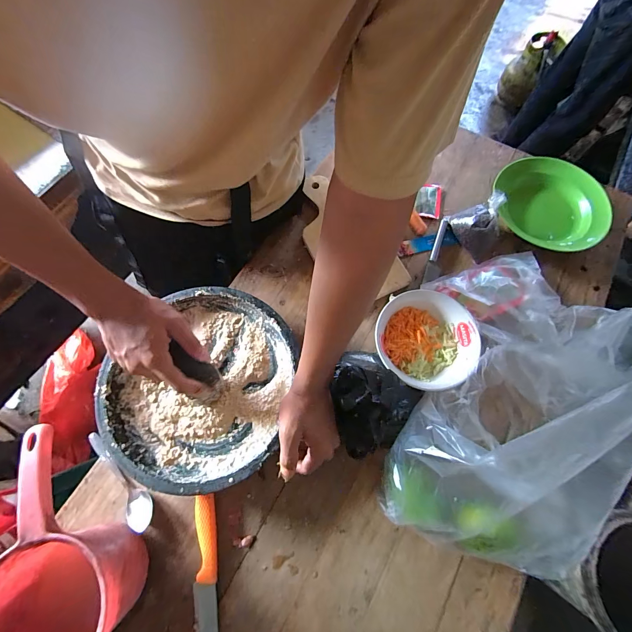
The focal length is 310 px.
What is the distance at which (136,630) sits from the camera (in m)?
0.402

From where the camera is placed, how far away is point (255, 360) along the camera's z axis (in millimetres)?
481

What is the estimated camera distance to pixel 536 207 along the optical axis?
2.113 feet

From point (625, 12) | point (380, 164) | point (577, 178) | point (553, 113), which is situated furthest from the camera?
point (553, 113)

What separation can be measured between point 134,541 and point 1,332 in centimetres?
89.8

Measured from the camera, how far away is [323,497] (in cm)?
45.8

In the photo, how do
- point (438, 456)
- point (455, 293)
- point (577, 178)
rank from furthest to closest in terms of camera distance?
point (577, 178) > point (455, 293) > point (438, 456)

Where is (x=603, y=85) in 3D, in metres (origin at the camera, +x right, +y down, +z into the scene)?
(0.959, -0.771, 1.049)

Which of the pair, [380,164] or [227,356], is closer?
[380,164]

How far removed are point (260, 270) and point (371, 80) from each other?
402 mm

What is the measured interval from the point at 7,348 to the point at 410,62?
4.162 ft

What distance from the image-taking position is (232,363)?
0.486 metres

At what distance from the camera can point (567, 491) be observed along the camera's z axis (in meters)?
0.416

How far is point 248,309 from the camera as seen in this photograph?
0.504 metres

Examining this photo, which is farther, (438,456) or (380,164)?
(438,456)

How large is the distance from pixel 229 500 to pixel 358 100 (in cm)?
50.5

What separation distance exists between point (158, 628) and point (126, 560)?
0.114 meters

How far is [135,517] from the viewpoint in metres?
0.434

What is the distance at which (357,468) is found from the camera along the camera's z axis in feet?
1.523

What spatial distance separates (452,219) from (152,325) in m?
0.549

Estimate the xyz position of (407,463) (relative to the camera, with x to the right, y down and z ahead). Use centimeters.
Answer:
(10.9, 17.6, 37.6)

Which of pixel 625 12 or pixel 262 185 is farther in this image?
pixel 625 12

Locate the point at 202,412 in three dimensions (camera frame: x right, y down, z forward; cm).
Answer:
(-16.4, 14.0, 45.4)
